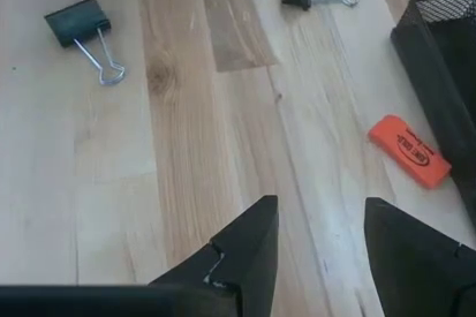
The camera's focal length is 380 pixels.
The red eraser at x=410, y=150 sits thirteen centimetres from the gripper's fingertips.
